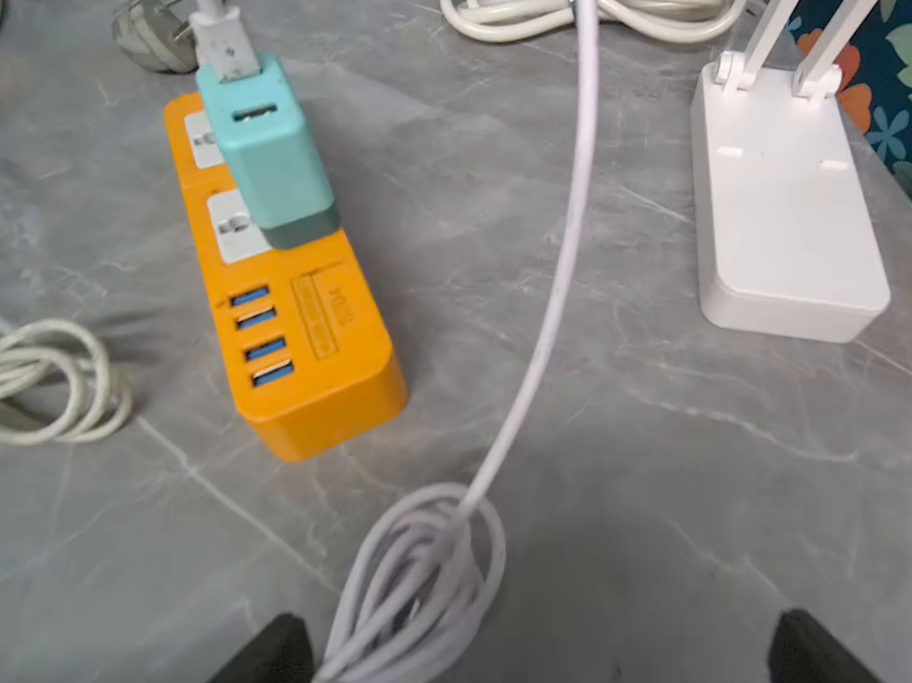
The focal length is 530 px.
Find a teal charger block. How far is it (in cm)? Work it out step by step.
Pixel: (255, 112)
Edge pixels: (226, 165), (310, 134)
Size in the image = sqrt((310 - 226)^2 + (165 - 134)^2) = 90 px
Actual size: about 2.6 cm
Depth = focal length * actual size / size in the image = 530 * 2.6 / 90 = 15.3 cm
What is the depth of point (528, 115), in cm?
28.6
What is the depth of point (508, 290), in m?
0.22
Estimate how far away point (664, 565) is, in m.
0.17
